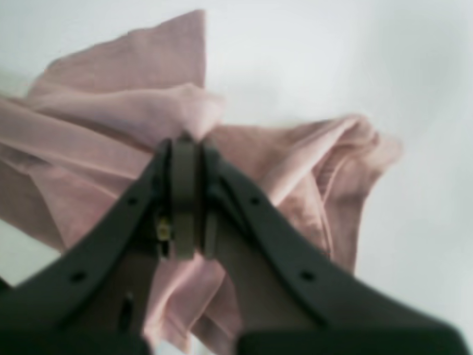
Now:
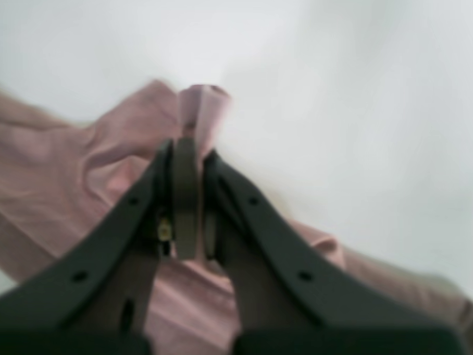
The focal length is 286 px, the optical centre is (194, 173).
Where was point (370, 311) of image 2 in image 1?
on the gripper
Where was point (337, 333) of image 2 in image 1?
on the gripper
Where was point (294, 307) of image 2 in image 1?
on the gripper
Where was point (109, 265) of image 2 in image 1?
on the gripper
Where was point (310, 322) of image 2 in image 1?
on the gripper
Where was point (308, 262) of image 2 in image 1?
on the gripper
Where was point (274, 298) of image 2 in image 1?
on the gripper
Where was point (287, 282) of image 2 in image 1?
on the gripper
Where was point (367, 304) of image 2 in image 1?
on the gripper
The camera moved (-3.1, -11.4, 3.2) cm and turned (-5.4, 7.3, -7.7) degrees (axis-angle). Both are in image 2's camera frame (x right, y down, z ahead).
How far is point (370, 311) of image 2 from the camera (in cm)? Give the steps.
Match in image 1: it moves with the camera, so can't triangulate
Depth: about 5.0 cm
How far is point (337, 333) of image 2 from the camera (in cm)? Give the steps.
Match in image 1: it moves with the camera, so can't triangulate
Depth: about 4.1 cm
